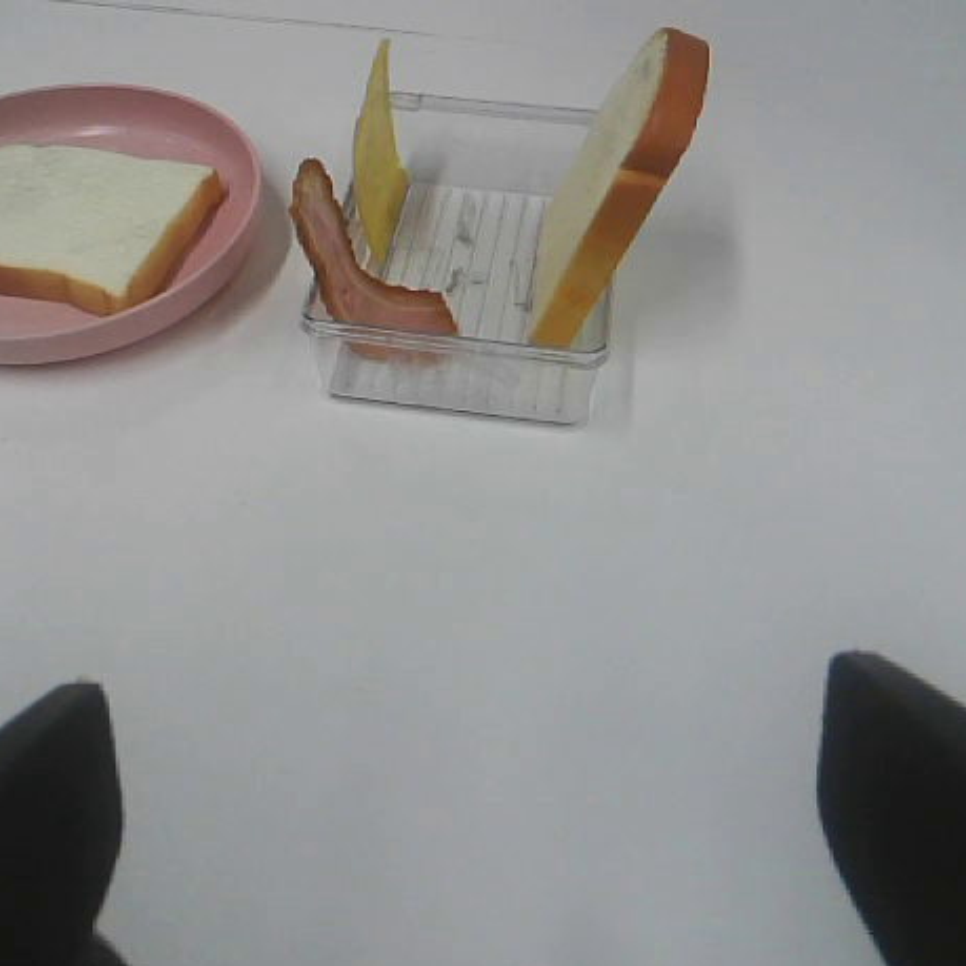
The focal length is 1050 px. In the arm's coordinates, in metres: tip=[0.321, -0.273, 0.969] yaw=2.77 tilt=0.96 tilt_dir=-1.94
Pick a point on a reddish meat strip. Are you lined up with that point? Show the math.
Reddish meat strip: at (350, 266)
Where the gripper would land, going straight down: below the picture
Gap right in the picture ≈ -0.037 m
Gap up in the picture ≈ 0.294 m
Picture right, in the arm's axes = (cos(yaw), sin(yaw)) = (cos(2.77), sin(2.77)) = (-0.932, 0.363)
Picture up, in the arm's axes = (-sin(yaw), cos(yaw)) = (-0.363, -0.932)
Move = gap right · picture right + gap up · picture up = -0.037 · (-0.932, 0.363) + 0.294 · (-0.363, -0.932) = (-0.072, -0.287) m
Target = tip + move = (0.321, -0.273) + (-0.072, -0.287) = (0.249, -0.560) m
Length of the move = √((-0.072)² + (-0.287)²) = 0.296 m
Lined up (within 0.02 m)? 0.296 ≥ 0.02, so no
